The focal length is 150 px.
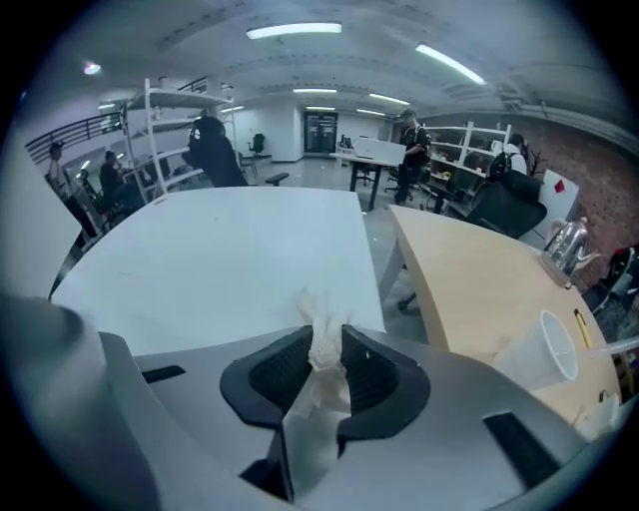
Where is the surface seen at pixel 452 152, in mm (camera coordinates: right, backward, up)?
(3001, -2536, 2451)

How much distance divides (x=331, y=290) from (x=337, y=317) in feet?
0.150

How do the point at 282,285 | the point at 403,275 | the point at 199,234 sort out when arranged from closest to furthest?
1. the point at 282,285
2. the point at 199,234
3. the point at 403,275

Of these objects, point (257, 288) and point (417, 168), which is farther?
point (417, 168)

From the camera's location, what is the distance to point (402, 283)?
49.18 inches

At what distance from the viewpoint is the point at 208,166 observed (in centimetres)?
77.8

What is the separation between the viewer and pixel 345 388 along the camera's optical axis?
0.280 feet

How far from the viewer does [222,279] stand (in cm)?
15.5

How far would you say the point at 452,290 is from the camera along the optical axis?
0.163 meters

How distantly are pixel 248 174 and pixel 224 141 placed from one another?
419.0cm

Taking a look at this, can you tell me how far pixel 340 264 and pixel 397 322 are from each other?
41.44 inches

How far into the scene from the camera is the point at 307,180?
11.626 ft

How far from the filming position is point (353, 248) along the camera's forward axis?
0.212 m

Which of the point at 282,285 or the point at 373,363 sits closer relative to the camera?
the point at 373,363

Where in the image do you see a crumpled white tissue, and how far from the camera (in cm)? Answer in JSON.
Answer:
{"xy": [319, 309], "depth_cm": 11.6}

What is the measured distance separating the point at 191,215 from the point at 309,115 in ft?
23.953

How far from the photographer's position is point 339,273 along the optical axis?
0.173 m

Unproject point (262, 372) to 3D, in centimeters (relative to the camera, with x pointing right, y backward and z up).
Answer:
(-3.2, -6.0, -5.9)
